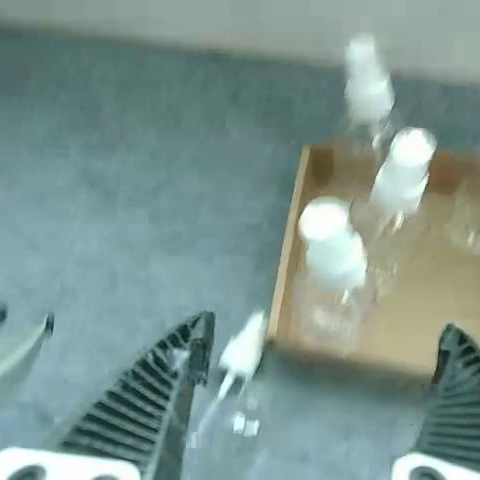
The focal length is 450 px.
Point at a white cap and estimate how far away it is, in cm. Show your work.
Location: (369, 94)
Edges: (346, 83), (388, 73)
Span in pixels = √((388 - 346)² + (83 - 73)²) = 43 px
True span ≈ 2.1 cm
Depth = focal length · true span / span in pixels = 450 · 2.1 / 43 = 22.0 cm
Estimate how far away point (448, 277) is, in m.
0.301
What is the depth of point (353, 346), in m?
0.287
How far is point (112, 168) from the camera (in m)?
0.383
